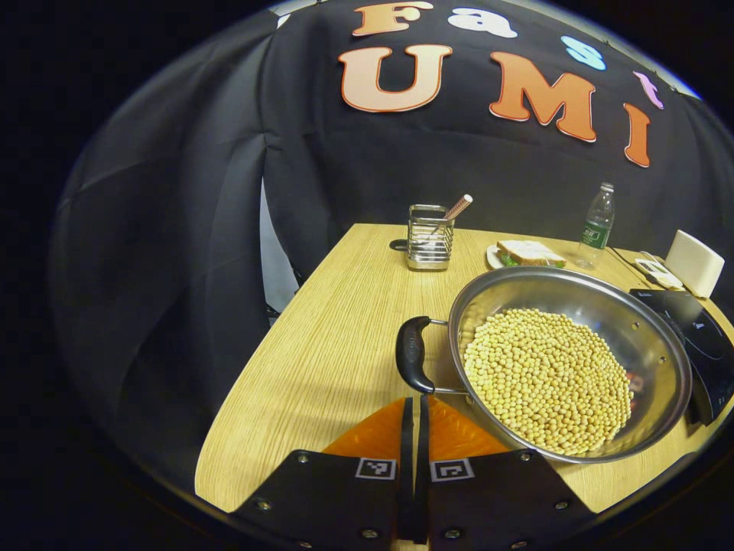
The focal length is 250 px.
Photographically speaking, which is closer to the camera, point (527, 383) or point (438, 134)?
point (527, 383)

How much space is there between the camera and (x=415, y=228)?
0.382 meters

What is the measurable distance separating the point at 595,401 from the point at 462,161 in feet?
2.157

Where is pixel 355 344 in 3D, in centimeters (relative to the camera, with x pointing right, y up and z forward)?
(-1.4, -8.4, 25.4)

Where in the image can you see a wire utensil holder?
(429,237)

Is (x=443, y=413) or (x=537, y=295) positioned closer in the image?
(x=443, y=413)

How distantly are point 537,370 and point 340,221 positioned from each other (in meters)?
0.720

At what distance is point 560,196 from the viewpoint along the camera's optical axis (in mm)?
513

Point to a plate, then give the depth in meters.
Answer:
[495, 259], 0.415 meters

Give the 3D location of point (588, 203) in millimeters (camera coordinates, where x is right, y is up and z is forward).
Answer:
(664, 268, 487)

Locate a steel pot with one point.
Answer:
[631, 321]

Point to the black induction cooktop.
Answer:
(700, 344)

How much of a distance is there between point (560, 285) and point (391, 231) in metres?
0.406

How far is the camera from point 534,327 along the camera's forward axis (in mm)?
232

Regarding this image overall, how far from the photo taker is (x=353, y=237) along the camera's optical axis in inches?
21.17

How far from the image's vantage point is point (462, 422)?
0.317 ft

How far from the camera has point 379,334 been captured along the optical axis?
268mm

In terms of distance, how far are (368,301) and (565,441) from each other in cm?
29.5

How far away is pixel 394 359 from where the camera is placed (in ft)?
0.764

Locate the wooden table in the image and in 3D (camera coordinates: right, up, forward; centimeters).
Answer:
(326,344), at (-4.7, -8.4, 25.4)

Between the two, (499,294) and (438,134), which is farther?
(438,134)

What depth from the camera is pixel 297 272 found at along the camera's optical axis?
32.28 inches
